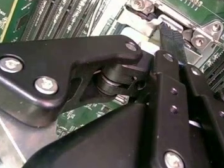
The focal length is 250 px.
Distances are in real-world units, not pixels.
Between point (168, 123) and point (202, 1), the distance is 3.9 in.
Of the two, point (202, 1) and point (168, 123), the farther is point (202, 1).
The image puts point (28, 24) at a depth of 6.6 in.
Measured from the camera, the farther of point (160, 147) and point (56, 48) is point (56, 48).
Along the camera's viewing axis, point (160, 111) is 3.0 in out.
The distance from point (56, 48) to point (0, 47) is 0.7 in.
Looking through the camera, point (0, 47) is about 3.0 in away.
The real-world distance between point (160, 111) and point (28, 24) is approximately 4.8 in.
